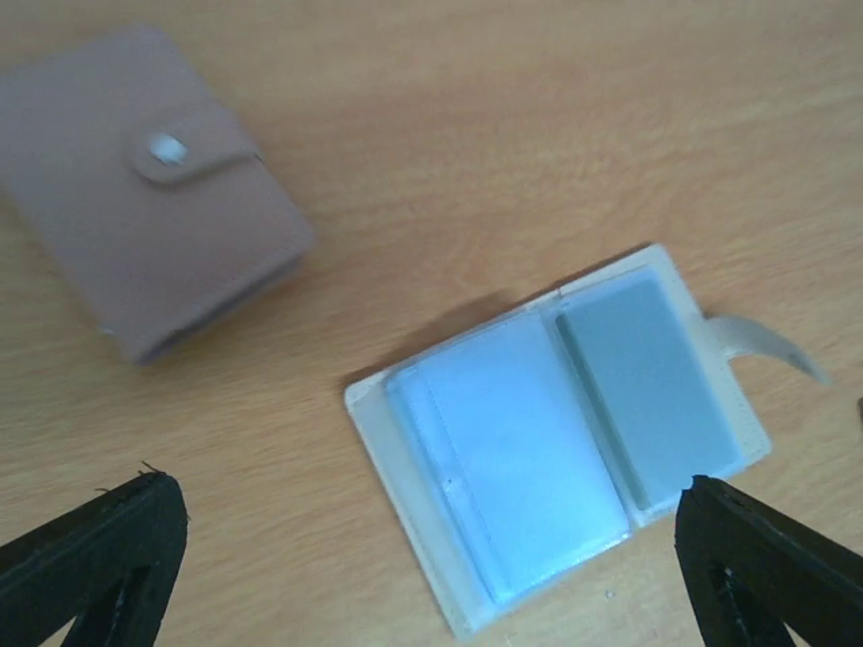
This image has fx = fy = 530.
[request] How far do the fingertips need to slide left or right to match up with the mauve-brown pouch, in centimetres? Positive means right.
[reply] -10.2
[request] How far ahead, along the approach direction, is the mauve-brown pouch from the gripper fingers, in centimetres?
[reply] 11.2
